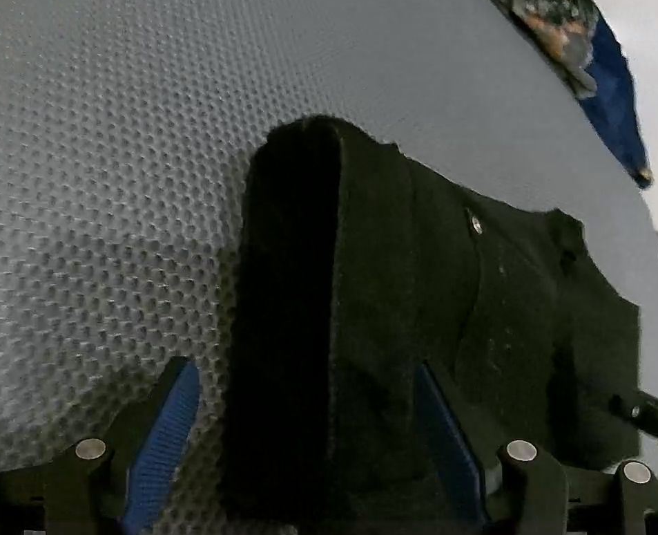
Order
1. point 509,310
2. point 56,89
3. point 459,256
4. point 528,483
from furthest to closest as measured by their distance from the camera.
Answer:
point 509,310 > point 459,256 > point 56,89 > point 528,483

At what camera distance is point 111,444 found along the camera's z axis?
0.235 ft

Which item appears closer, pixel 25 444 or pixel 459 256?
pixel 25 444

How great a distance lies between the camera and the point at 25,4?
133mm

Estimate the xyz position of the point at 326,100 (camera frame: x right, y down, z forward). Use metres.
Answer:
(0.000, -0.095, 0.230)

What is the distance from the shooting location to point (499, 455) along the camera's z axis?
0.247ft

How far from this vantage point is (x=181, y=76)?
178mm

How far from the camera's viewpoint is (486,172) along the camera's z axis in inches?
12.55

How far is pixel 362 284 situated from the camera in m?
0.143

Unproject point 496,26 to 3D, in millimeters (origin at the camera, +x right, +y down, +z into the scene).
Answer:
(216, -299, 446)

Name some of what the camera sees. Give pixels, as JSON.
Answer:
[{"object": "grey mesh mattress", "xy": [60, 131]}]

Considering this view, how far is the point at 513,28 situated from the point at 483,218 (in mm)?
438

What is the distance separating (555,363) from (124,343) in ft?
0.931

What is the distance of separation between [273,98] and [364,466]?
17.7cm

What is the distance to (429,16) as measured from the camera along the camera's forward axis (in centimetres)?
33.8

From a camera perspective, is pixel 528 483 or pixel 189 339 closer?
pixel 528 483

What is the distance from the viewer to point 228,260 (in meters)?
0.178

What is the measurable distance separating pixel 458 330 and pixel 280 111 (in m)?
0.141
